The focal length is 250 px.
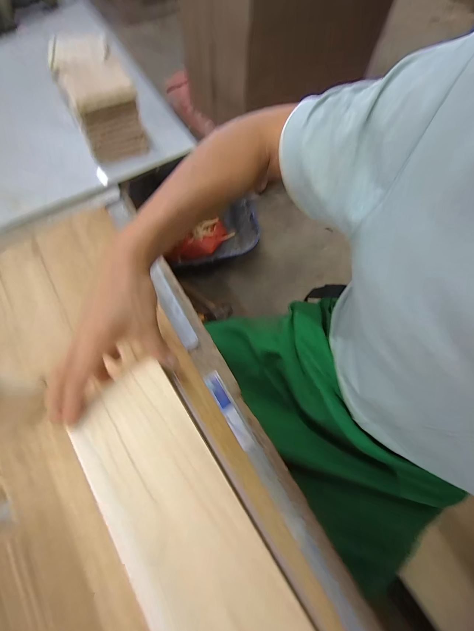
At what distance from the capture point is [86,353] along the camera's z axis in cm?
20.7

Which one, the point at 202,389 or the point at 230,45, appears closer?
the point at 202,389

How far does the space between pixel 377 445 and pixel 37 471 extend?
0.43 metres

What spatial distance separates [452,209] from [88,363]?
0.28 metres

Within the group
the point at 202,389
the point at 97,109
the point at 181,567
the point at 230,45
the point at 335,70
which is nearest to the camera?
the point at 181,567

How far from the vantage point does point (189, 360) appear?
0.35 metres

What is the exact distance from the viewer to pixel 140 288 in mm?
230

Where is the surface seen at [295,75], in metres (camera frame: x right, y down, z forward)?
(0.287, -1.179, 1.226)

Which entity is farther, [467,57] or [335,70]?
[335,70]

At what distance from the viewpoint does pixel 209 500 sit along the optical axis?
208mm

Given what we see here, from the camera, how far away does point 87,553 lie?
11.01 inches

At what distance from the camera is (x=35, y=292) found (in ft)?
1.25

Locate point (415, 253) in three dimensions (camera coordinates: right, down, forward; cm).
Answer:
(12.4, -4.3, 17.4)

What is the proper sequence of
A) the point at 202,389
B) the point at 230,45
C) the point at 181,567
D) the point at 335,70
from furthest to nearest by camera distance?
the point at 335,70 → the point at 230,45 → the point at 202,389 → the point at 181,567

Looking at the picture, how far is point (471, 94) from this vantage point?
0.14 metres

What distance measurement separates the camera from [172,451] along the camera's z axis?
22.0 centimetres

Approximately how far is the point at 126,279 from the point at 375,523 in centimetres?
46.8

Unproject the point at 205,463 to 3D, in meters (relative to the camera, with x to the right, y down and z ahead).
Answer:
(-0.028, 0.129, 0.218)

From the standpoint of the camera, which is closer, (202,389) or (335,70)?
(202,389)

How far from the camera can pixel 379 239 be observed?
0.20 m

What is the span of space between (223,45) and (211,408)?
147.6 cm

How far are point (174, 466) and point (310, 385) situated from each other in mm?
238

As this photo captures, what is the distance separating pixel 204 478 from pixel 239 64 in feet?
5.33
